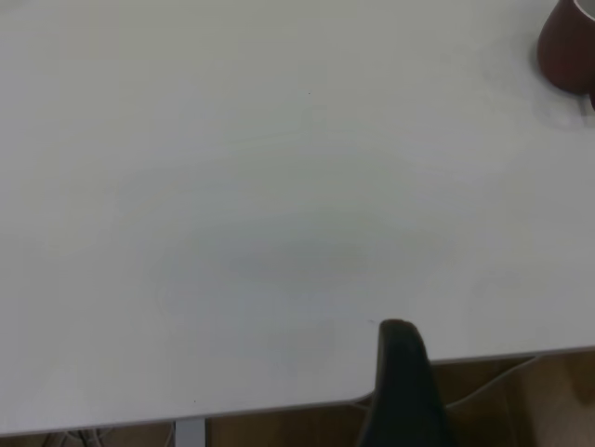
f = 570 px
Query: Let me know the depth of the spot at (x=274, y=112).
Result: Roughly 0.562 meters
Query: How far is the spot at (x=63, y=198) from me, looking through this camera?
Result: Roughly 0.525 meters
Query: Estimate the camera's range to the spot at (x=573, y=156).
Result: Roughly 0.537 meters
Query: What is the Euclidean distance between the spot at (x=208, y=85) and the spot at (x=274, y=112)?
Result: Roughly 0.075 meters
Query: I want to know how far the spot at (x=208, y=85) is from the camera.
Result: Roughly 0.576 meters
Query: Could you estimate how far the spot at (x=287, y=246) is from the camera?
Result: Roughly 0.504 meters
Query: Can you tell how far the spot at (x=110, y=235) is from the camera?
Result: Roughly 0.510 meters
